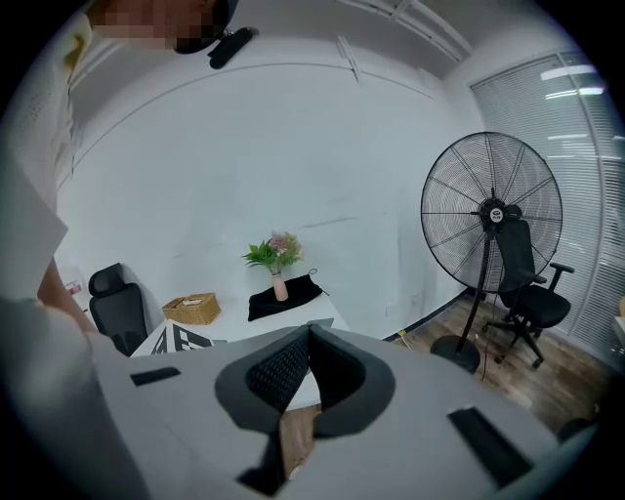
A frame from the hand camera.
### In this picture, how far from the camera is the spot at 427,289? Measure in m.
1.032 m

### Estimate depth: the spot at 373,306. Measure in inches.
36.4 in

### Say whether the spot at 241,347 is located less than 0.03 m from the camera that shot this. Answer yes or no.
No

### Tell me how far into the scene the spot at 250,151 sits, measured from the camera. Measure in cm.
61.1 cm

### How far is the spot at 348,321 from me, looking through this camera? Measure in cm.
90.4 cm

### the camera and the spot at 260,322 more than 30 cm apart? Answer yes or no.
Yes

